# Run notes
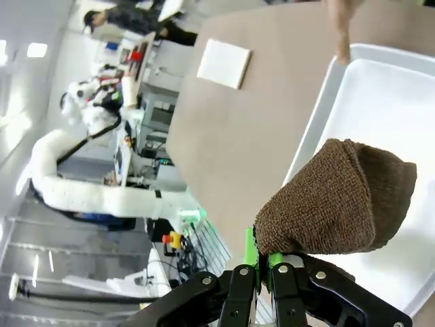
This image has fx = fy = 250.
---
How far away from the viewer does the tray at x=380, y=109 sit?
29 centimetres

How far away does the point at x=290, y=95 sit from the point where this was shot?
45 centimetres

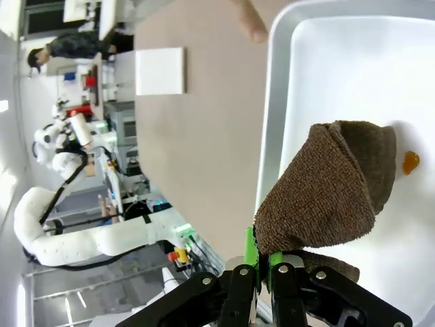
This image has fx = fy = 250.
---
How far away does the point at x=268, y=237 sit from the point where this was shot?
12 centimetres

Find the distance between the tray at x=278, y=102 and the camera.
30 centimetres

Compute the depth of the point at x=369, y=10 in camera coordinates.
17 centimetres

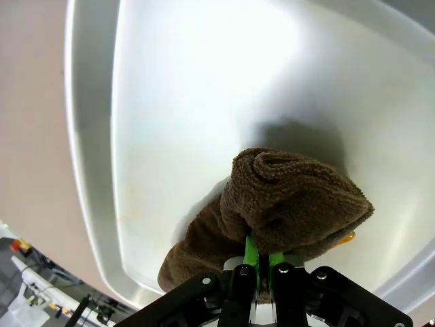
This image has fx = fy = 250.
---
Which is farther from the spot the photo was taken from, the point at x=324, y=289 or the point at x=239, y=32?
the point at x=239, y=32

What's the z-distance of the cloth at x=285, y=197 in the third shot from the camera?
11 centimetres

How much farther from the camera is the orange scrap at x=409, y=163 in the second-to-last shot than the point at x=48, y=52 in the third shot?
5 centimetres

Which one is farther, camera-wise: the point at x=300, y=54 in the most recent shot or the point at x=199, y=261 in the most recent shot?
the point at x=199, y=261 in the most recent shot

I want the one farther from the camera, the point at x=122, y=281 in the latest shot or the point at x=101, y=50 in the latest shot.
the point at x=122, y=281 in the latest shot

